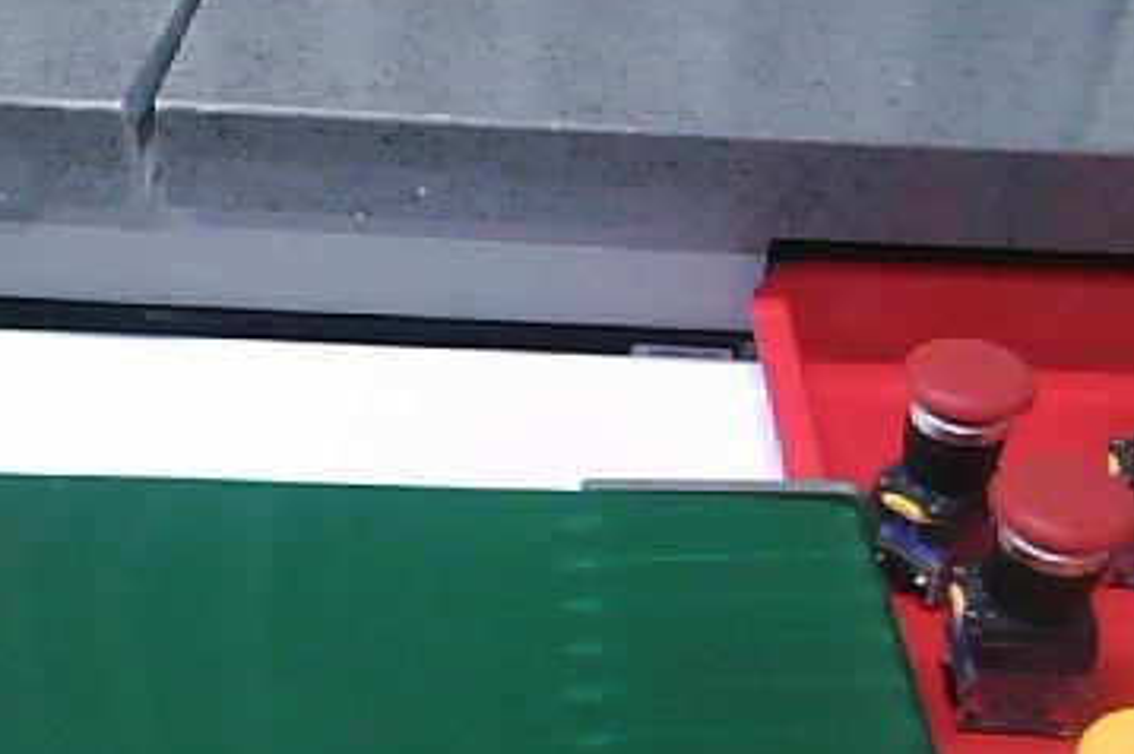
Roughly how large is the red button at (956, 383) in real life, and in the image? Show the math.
Physical size ≈ 3.5 cm
Opposite edges: (910, 383), (1034, 383)
Apparent size = 1034 - 910 = 124 px
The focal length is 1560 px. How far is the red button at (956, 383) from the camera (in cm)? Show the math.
Distance = focal length * physical size / apparent size = 1560 * 3.5 / 124 = 44.0 cm
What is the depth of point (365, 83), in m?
0.547
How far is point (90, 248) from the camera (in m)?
0.575
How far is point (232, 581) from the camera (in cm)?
38.0
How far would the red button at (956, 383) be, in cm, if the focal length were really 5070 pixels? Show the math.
Distance = focal length * physical size / apparent size = 5070 * 3.5 / 124 = 143.1 cm
